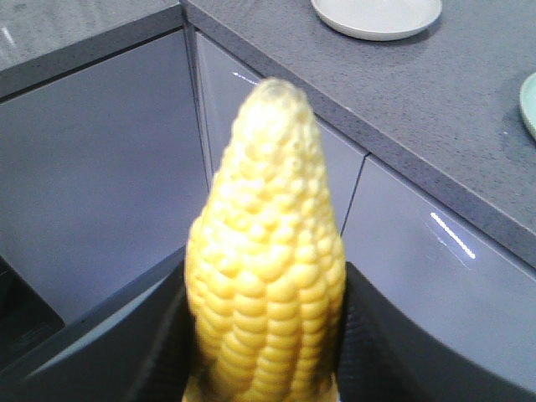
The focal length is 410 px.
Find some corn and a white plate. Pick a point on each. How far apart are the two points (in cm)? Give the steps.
Corn: at (265, 251), depth: about 8.5 cm
White plate: at (371, 20), depth: about 64.0 cm
Gap in the image plane: about 31.4 cm
Depth gap = 64.0 - 8.5 = 55.5 cm
Straight-line distance = sqrt(gap in the image plane^2 + depth gap^2) = sqrt(31.4^2 + 55.5^2) = 63.8 cm
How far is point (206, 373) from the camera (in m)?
0.098
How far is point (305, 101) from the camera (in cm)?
8.6
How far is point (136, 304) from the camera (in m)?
1.226
